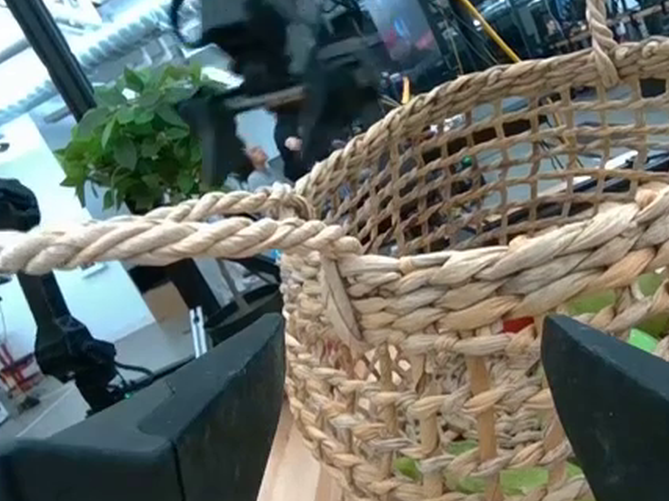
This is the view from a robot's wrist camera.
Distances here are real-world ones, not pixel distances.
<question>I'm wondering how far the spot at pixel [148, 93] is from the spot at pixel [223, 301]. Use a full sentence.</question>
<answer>As the crow flies, the spot at pixel [223, 301] to the spot at pixel [148, 93] is 32.0cm.</answer>
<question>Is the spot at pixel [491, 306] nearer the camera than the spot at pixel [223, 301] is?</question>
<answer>Yep</answer>
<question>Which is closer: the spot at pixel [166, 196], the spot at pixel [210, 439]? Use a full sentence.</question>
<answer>Between the spot at pixel [166, 196] and the spot at pixel [210, 439], the one more in the foreground is the spot at pixel [210, 439].</answer>
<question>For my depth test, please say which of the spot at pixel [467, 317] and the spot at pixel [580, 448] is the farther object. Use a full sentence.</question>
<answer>Comparing how far the spot at pixel [467, 317] and the spot at pixel [580, 448] are from the camera, the farther is the spot at pixel [467, 317].</answer>
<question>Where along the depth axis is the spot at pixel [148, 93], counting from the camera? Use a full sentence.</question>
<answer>From where the picture was taken, the spot at pixel [148, 93] is about 60.1cm away.</answer>
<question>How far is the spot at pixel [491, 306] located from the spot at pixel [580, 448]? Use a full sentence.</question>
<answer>The segment joining the spot at pixel [491, 306] and the spot at pixel [580, 448] has a length of 5.7cm.</answer>
